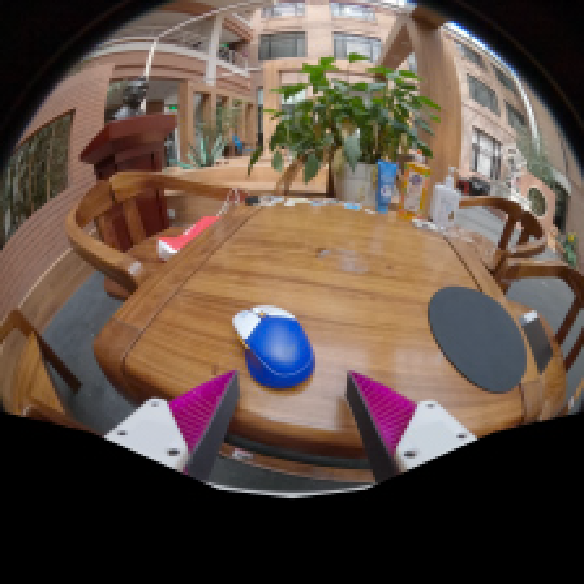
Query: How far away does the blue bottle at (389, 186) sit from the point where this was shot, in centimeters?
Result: approximately 57.0 centimeters
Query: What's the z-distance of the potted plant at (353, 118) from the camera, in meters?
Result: approximately 0.841 meters
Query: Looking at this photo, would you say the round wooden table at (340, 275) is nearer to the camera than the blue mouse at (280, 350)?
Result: no
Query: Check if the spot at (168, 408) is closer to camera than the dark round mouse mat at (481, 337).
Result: yes
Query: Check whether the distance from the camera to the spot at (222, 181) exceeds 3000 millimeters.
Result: no
